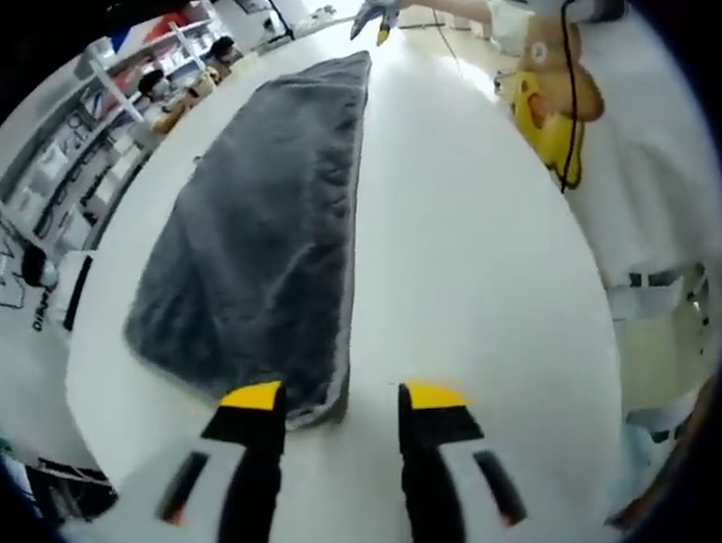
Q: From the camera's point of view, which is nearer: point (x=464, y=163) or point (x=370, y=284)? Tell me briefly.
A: Point (x=370, y=284), by the look of it.
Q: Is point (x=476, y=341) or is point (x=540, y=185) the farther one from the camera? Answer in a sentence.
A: I'd go with point (x=540, y=185).
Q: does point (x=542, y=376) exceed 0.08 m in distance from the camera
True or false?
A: true
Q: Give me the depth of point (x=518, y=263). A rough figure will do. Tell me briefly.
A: 0.19 m, roughly.
